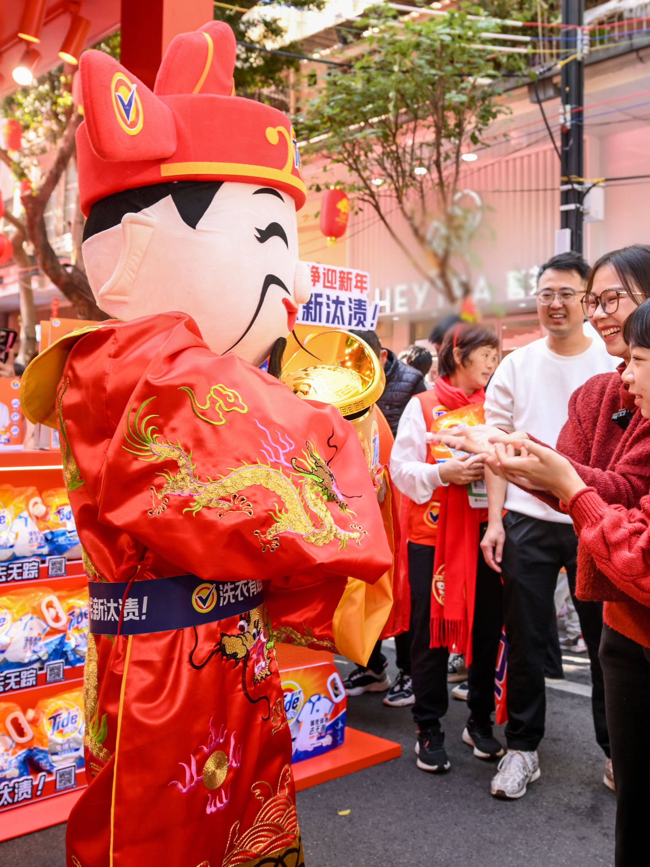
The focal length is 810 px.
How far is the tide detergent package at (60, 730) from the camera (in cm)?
264.3
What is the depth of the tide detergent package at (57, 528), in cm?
275.6
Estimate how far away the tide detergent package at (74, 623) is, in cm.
273.8
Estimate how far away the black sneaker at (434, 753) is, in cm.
304.5
